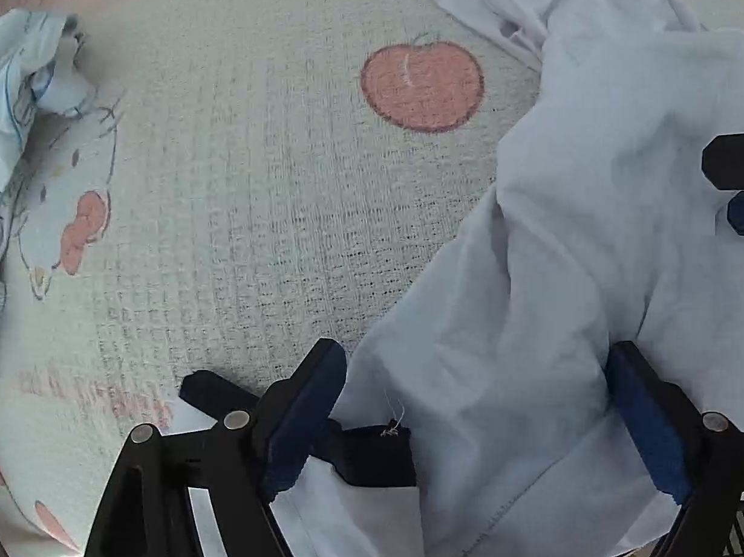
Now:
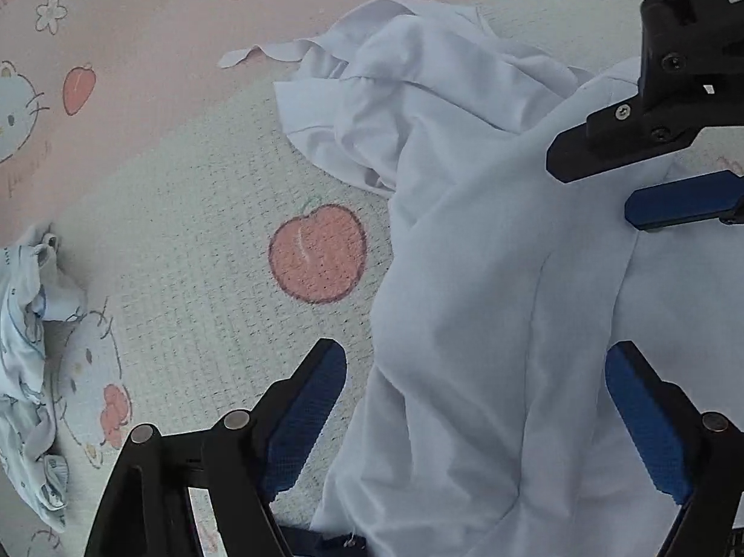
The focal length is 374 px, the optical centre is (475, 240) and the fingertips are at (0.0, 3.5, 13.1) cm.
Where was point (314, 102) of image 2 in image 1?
out of view
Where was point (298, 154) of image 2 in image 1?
out of view
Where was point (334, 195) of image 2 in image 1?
[456, 36]
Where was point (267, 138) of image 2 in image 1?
out of view
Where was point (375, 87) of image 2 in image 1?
out of view
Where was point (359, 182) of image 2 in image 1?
[491, 31]
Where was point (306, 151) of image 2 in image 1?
out of view
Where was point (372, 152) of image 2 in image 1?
[525, 2]
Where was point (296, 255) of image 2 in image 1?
[397, 78]
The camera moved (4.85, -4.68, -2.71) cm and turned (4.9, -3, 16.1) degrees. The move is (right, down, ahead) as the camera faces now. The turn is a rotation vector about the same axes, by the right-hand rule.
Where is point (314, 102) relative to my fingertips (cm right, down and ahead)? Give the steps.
Match in image 1: out of view, so can't triangulate
Estimated depth ≈ 25.6 cm
Right of the camera ≈ -12.5 cm
Down from the camera ≈ -10.7 cm
From the fingertips = (right, down, depth) - fingertips = (-12.5, -10.7, 25.6) - (0.0, 3.5, 13.1) = (-12.5, -14.2, 12.5) cm
Is that point where the fingertips would close? no
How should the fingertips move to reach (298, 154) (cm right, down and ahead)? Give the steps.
Match in image 1: out of view, so can't triangulate
Estimated depth ≈ 27.4 cm
Right of the camera ≈ -14.4 cm
Down from the camera ≈ -7.0 cm
From the fingertips = (right, down, depth) - fingertips = (-14.4, -7.0, 27.4) - (0.0, 3.5, 13.1) = (-14.4, -10.5, 14.3) cm
Is that point where the fingertips would close? no
